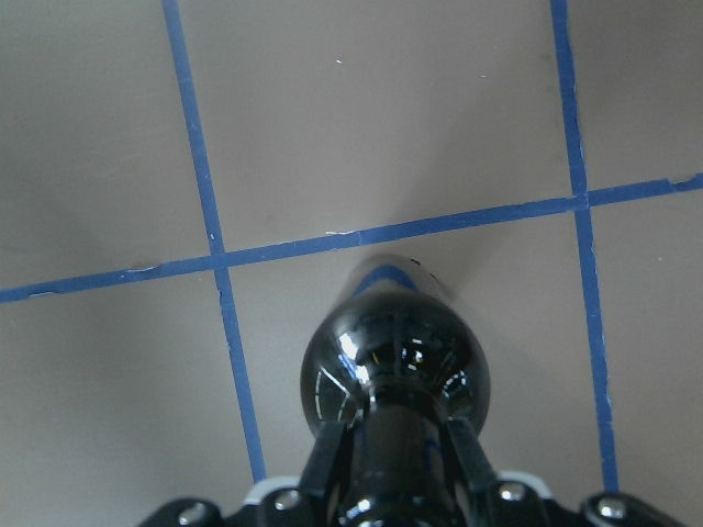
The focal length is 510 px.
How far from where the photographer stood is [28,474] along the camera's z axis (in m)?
0.383

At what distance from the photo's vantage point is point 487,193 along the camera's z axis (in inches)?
12.91

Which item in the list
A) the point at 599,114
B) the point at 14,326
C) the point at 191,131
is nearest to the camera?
the point at 599,114

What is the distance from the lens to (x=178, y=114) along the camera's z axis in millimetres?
340

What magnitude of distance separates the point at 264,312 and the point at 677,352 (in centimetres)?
27.5

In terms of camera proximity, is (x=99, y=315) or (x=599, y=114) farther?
(x=99, y=315)

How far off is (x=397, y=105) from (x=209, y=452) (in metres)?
0.277

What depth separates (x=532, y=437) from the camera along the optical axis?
344mm

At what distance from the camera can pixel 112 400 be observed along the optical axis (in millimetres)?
369

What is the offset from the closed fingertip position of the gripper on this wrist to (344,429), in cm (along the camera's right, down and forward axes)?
(-1.5, -1.3, -1.8)

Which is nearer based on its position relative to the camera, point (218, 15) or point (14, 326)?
point (218, 15)

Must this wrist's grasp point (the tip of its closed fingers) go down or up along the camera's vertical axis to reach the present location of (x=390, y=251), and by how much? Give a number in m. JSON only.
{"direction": "up", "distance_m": 0.065}

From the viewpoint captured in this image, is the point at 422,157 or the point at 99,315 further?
the point at 99,315

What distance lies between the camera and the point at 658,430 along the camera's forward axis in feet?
1.104

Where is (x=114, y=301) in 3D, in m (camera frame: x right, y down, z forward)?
(-0.173, 0.029, 0.360)

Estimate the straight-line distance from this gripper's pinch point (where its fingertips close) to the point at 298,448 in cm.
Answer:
22.1

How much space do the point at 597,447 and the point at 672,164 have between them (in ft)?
0.629

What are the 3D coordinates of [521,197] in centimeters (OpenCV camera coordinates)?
(10.5, -4.0, 32.6)

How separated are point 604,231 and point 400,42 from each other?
0.177 metres

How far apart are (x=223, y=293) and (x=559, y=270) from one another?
22.6 centimetres

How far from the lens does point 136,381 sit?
1.200 feet

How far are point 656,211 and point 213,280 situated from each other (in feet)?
0.964

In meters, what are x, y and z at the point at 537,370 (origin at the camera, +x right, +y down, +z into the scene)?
(0.120, 0.074, 0.339)

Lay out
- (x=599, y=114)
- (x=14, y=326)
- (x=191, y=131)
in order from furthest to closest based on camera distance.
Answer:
(x=14, y=326)
(x=191, y=131)
(x=599, y=114)

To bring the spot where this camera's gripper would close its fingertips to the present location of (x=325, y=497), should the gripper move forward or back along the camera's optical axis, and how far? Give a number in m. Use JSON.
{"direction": "back", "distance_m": 0.050}

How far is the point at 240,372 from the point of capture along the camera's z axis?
35.8cm

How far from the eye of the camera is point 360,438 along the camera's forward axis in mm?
137
